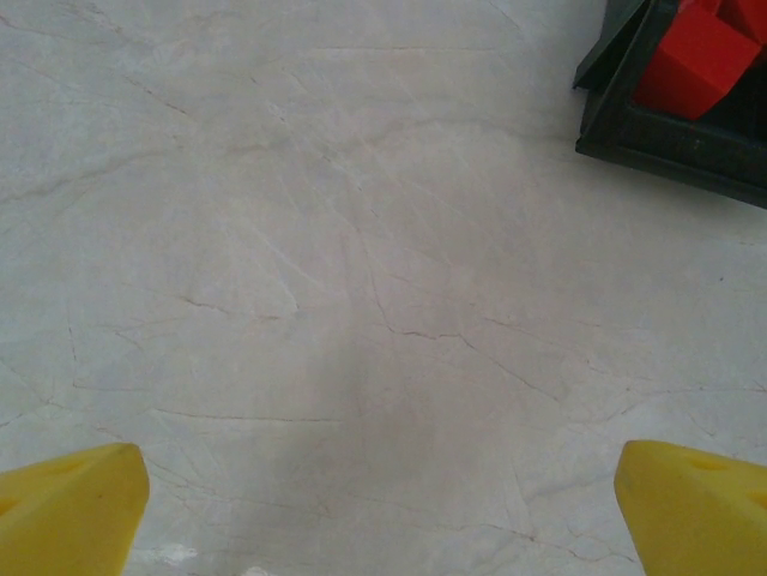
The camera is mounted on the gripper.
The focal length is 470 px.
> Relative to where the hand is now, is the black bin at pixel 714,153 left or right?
right
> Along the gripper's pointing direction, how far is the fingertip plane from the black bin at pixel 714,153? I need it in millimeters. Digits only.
163
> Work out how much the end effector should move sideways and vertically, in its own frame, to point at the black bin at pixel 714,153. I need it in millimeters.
163 right, then 33 up
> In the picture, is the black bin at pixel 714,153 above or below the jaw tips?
above
